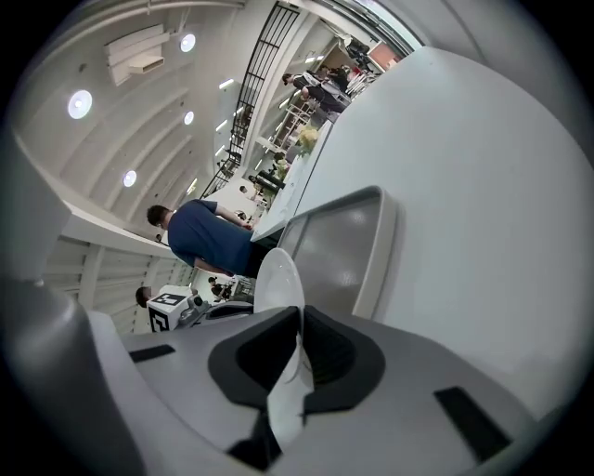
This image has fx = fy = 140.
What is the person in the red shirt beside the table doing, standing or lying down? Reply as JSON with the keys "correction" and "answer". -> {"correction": "The shirt is dark blue, not red.", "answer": "standing"}
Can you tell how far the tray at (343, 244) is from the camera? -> 19.2 cm
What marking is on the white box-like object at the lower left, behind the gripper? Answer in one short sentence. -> It has a bold black-and-white square pattern on it.
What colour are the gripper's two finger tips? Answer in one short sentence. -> The gripper's finger tips are black.
